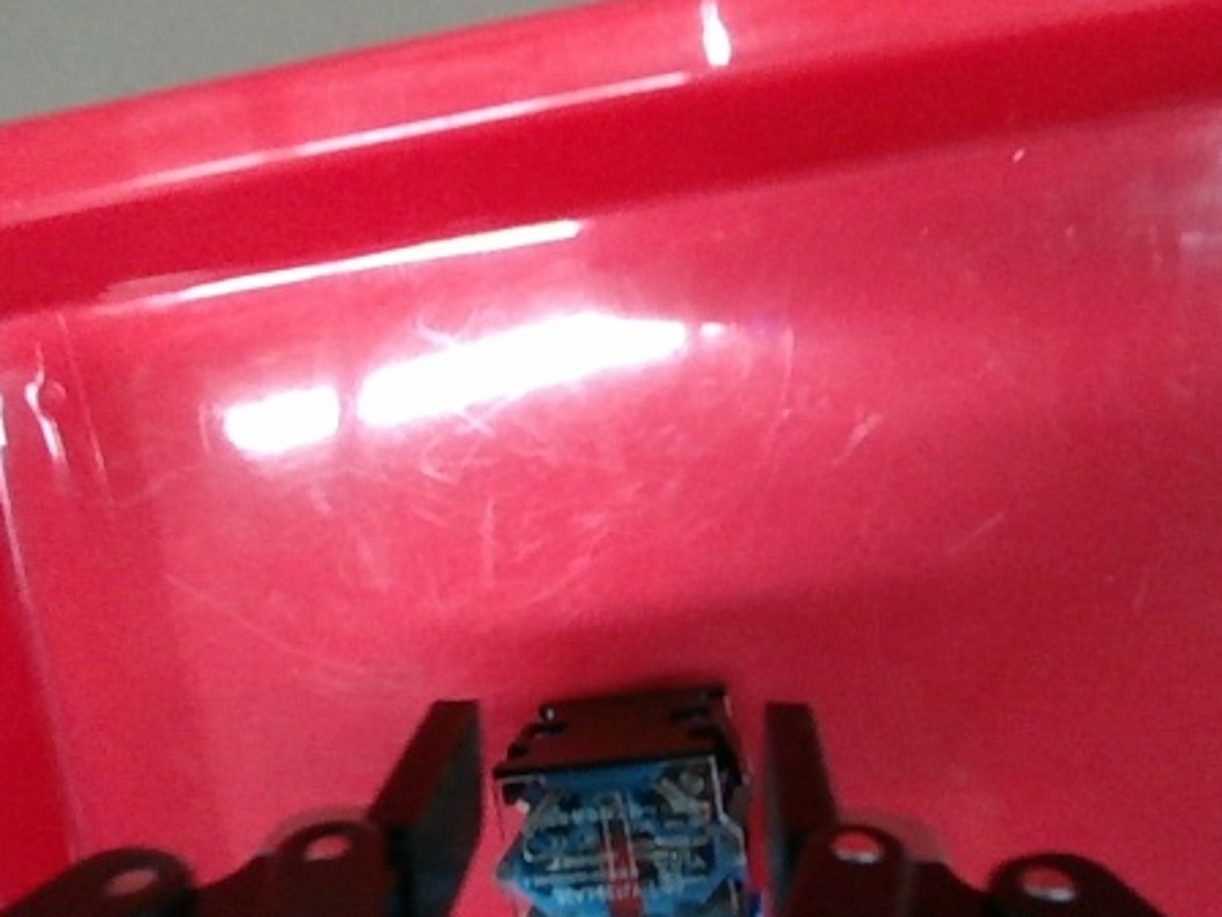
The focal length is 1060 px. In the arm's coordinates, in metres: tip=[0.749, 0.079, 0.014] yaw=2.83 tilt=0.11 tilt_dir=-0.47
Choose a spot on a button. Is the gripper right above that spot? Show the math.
Button: pixel (626, 841)
Where the gripper would land: (618, 801)
Gap right in the image: about 0.004 m
Gap up in the image: about 0.001 m
Image right, in the arm's axes = (cos(yaw), sin(yaw)) = (cos(2.83), sin(2.83)) = (-0.952, 0.307)
Image up, in the arm's axes = (-sin(yaw), cos(yaw)) = (-0.307, -0.952)
Move = gap right * image right + gap up * image up = 0.004 * (-0.952, 0.307) + 0.001 * (-0.307, -0.952) = (-0.004, 0.000) m
New position = tip + move = (0.749, 0.079) + (-0.004, 0.000) = (0.745, 0.079) m
Distance to move = sqrt((-0.004)^2 + 0.000^2) = 0.004 m
Lined up (within 0.02 m)? 0.004 < 0.02, so yes
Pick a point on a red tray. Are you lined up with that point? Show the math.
Red tray: pixel (896, 421)
Where the gripper would land: (618, 801)
Gap right in the image: about 0.043 m
Gap up in the image: about 0.058 m
Image right, in the arm's axes = (cos(yaw), sin(yaw)) = (cos(2.83), sin(2.83)) = (-0.952, 0.307)
Image up, in the arm's axes = (-sin(yaw), cos(yaw)) = (-0.307, -0.952)
Move = gap right * image right + gap up * image up = 0.043 * (-0.952, 0.307) + 0.058 * (-0.307, -0.952) = (-0.059, -0.042) m
New position = tip + move = (0.749, 0.079) + (-0.059, -0.042) = (0.690, 0.037) m
Distance to move = sqrt((-0.059)^2 + (-0.042)^2) = 0.072 m
Lined up (within 0.02 m)? 0.072 >= 0.02, so no
